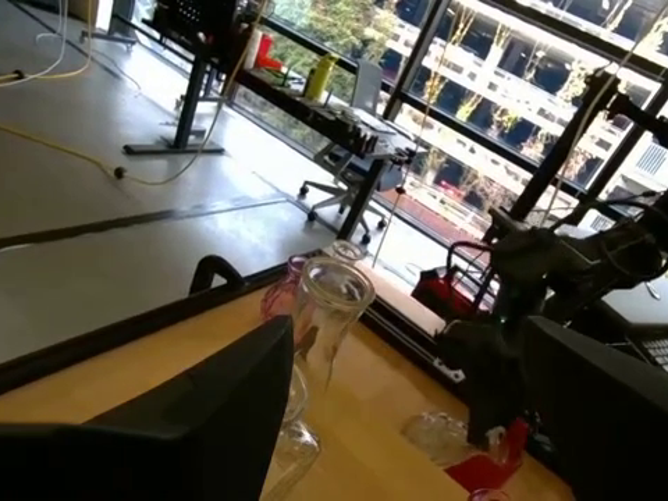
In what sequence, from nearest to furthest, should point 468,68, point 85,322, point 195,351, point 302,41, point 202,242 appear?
point 195,351, point 85,322, point 202,242, point 468,68, point 302,41

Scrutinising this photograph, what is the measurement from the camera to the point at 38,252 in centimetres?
172.7

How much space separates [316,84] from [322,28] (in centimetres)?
155.5

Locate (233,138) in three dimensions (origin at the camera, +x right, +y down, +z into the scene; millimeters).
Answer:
(-741, -830, 3404)

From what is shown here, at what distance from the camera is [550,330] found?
92 millimetres

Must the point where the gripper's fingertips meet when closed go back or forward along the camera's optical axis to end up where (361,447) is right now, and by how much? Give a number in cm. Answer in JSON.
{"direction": "forward", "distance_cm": 42.0}

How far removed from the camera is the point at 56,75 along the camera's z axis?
3060 millimetres

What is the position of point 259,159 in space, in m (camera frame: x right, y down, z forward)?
(-0.528, -0.654, 3.288)

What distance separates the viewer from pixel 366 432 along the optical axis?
550 millimetres

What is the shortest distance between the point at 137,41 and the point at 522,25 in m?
3.162

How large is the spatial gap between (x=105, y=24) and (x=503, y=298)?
4.412m

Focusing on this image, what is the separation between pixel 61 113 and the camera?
2.679 meters

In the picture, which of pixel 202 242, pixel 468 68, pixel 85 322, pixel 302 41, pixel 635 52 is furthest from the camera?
pixel 302 41

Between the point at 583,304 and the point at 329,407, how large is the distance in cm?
32.7

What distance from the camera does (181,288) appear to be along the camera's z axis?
6.079ft

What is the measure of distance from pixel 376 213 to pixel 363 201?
95.7cm

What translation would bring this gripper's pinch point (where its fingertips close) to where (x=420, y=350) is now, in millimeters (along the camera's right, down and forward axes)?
(125, 142, 617)

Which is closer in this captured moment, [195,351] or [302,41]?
[195,351]

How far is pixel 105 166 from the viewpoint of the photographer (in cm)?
239.2

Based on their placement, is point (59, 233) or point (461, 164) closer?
point (59, 233)

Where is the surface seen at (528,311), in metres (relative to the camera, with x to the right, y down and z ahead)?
(0.213, 0.066, 0.478)

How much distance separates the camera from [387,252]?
2857 millimetres

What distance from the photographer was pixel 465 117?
3.129 meters

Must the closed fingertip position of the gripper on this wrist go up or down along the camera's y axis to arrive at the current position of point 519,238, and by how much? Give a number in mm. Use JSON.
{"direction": "up", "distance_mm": 33}

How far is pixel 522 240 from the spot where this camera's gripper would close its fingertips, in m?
0.416

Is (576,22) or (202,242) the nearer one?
(202,242)

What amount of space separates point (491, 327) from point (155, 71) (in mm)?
4075
